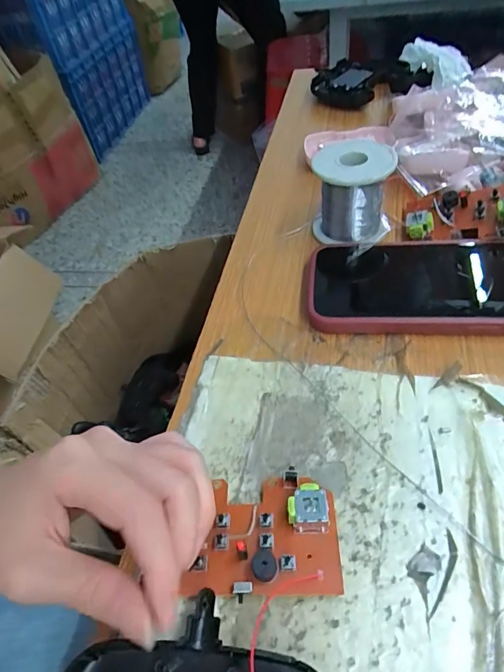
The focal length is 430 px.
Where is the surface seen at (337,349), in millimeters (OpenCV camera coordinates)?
(58, 9, 292)

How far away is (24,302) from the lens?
110.3 cm

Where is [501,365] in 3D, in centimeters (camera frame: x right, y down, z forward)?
(15.5, 1.8, 26.8)

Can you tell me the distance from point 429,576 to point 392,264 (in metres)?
0.240

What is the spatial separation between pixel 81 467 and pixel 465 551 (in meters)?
0.177

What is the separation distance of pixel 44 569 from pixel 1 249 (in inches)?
47.66

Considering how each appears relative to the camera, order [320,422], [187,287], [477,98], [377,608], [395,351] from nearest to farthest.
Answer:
[377,608] < [320,422] < [395,351] < [477,98] < [187,287]

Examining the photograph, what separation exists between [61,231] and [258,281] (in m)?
1.711

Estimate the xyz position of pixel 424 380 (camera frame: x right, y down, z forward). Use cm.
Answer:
(10.6, 2.7, 26.6)

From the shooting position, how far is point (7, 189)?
1486mm

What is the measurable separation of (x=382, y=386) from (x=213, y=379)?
108 millimetres

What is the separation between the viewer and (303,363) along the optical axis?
0.288 meters

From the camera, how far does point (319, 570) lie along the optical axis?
7.97 inches

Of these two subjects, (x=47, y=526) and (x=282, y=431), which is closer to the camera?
(x=47, y=526)

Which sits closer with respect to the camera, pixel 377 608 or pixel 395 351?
pixel 377 608

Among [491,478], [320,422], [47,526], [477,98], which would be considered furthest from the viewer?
[477,98]

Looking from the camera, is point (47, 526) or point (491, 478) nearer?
point (47, 526)

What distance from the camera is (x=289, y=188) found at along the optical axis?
0.424 metres

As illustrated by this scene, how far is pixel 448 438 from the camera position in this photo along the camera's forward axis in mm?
240

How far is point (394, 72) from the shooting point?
1.764ft

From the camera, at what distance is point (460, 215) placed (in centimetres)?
34.4

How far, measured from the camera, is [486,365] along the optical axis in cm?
26.9

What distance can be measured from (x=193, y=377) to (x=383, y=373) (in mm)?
124
